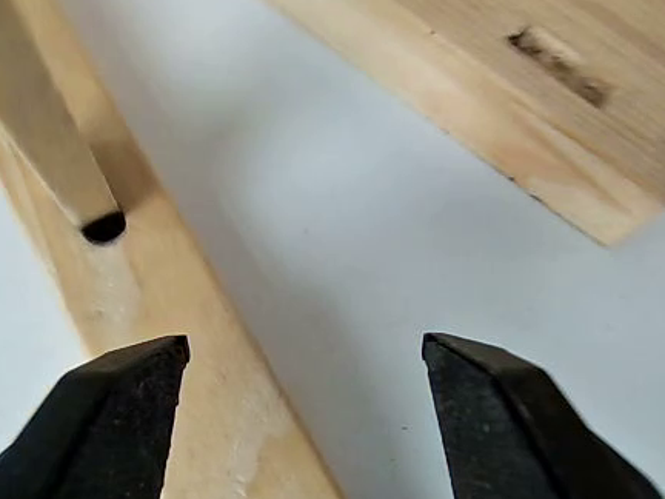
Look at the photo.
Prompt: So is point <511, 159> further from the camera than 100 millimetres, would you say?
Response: yes

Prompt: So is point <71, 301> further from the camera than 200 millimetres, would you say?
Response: no

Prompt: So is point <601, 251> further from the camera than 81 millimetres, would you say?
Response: yes

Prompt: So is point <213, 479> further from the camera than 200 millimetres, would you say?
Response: no

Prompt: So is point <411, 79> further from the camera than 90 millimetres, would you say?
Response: yes

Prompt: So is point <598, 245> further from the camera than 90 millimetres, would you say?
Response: yes

